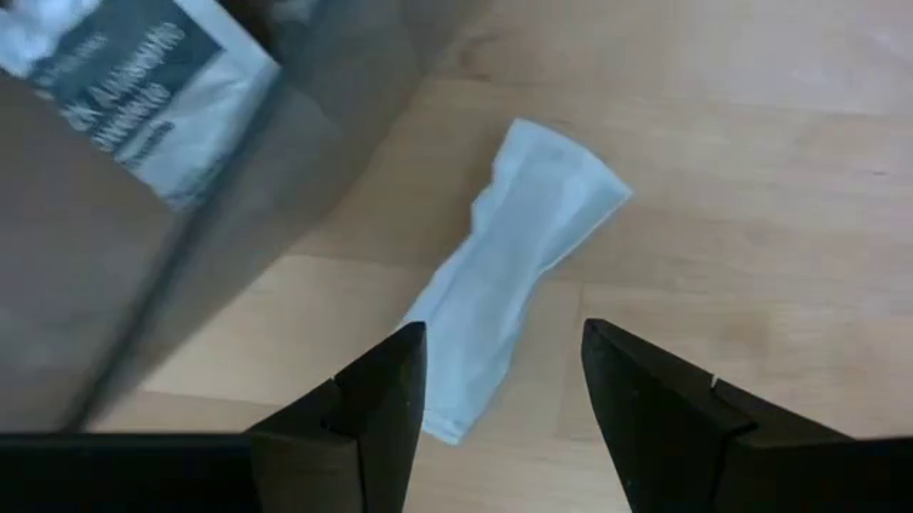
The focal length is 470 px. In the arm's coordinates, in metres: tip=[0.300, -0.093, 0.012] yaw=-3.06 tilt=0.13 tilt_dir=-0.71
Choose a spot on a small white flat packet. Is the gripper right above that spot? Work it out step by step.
Small white flat packet: pixel (515, 291)
Going straight down, the gripper lands at: (502, 314)
Offset right in the image ≈ 0.003 m
Offset up in the image ≈ 0.007 m
Image right, in the arm's axes = (cos(yaw), sin(yaw)) = (cos(-3.06), sin(-3.06)) = (-0.997, -0.082)
Image up, in the arm's axes = (-sin(yaw), cos(yaw)) = (0.082, -0.997)
Move = offset right · image right + offset up · image up = 0.003 · (-0.997, -0.082) + 0.007 · (0.082, -0.997) = (-0.002, -0.007) m
Target = tip + move = (0.300, -0.093) + (-0.002, -0.007) = (0.298, -0.100) m
Length of the move = √((-0.002)² + (-0.007)²) = 0.007 m
Lined up (within 0.02 m)? 0.007 < 0.02, so yes
